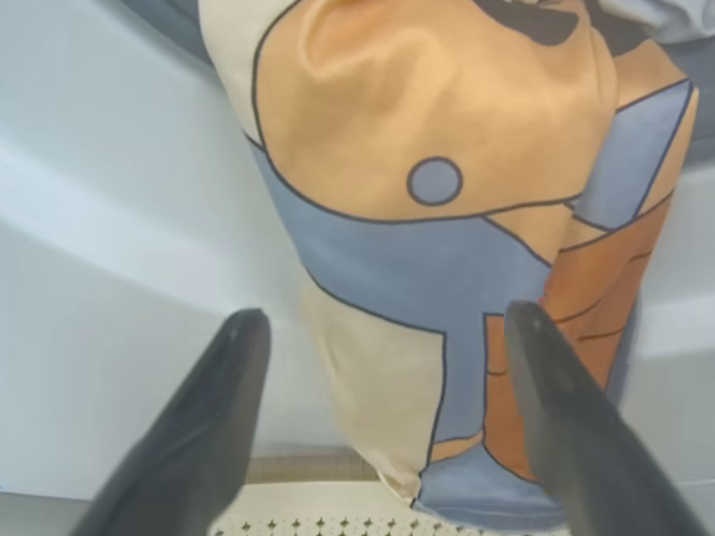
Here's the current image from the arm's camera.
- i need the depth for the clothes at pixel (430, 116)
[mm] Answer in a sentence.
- In camera coordinates, the clothes at pixel (430, 116) has a depth of 124 millimeters.
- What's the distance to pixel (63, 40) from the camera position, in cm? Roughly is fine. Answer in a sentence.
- Along the camera's viewing axis, pixel (63, 40) is 16 centimeters out.
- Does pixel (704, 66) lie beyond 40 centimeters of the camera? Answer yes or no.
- No.
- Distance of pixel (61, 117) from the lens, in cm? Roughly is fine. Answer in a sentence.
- Pixel (61, 117) lies at roughly 18 centimeters from the camera.
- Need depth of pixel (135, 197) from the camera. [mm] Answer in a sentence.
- Seen from the camera, pixel (135, 197) lies at a depth of 204 millimeters.
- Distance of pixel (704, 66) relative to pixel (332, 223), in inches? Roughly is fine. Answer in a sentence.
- The distance of pixel (332, 223) from pixel (704, 66) is about 5 inches.
